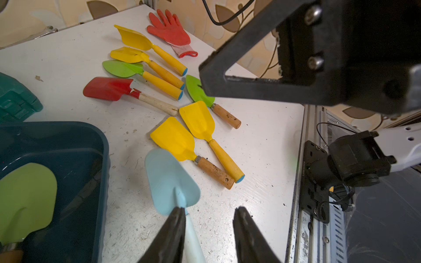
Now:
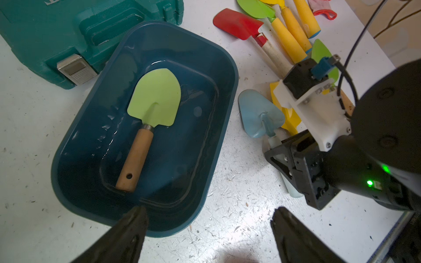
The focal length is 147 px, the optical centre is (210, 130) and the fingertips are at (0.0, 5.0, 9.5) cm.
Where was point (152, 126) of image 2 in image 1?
[19, 242]
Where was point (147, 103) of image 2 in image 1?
[8, 214]
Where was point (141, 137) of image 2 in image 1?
out of view
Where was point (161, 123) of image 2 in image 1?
[34, 229]
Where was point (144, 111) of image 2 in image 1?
[5, 226]
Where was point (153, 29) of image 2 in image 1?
out of view
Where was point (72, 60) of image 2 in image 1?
out of view
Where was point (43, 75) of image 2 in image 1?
out of view
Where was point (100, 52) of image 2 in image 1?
out of view
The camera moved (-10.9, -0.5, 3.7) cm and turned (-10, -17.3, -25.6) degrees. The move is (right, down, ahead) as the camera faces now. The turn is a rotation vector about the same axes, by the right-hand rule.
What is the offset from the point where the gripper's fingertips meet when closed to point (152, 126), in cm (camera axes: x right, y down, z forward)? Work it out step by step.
Same point in image 1: (19, 242)
Lens distortion: small
Without the rotation = (19, 242) rotated by (10, 17.3, 25.6) degrees = (98, 129)
Parallax in x = 98 − 152 = -54 px
Pixels from centre = 98 − 210 = -112 px
Depth = (focal length × move right − pixels from centre × move ahead) ÷ parallax = (147 × (-10.9) − (-112) × 3.7) ÷ (-54) = (-1602.3 − (-414.4)) ÷ (-54) = -1187.9 ÷ (-54) = 22.0 cm
Right of the camera = (x − centre x) × depth ÷ focal length = (152 − 210) × 22.0 ÷ 147 = -8.7 cm
Down from the camera = (y − centre y) × depth ÷ focal length = (126 − 130) × 22.0 ÷ 147 = -0.6 cm
Offset = (right, down, depth) − fingertips = (-8.7, -0.6, 22.0) − (0.0, 5.0, 9.5) = (-8.7, -5.6, 12.5) cm
Would closing now pinch that exact spot? no
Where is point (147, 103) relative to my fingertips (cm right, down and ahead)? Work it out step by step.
Same point in image 1: (8, 214)
Lens distortion: small
Without the rotation = (8, 214) rotated by (10, 17.3, 25.6) degrees = (97, 108)
Parallax in x = 97 − 147 = -50 px
Pixels from centre = 97 − 210 = -113 px
Depth = (focal length × move right − pixels from centre × move ahead) ÷ parallax = (147 × (-10.9) − (-113) × 3.7) ÷ (-50) = (-1602.3 − (-418.1)) ÷ (-50) = -1184.2 ÷ (-50) = 23.7 cm
Right of the camera = (x − centre x) × depth ÷ focal length = (147 − 210) × 23.7 ÷ 147 = -10.2 cm
Down from the camera = (y − centre y) × depth ÷ focal length = (103 − 130) × 23.7 ÷ 147 = -4.4 cm
Offset = (right, down, depth) − fingertips = (-10.2, -4.4, 23.7) − (0.0, 5.0, 9.5) = (-10.2, -9.4, 14.2) cm
Would closing now pinch that exact spot? no
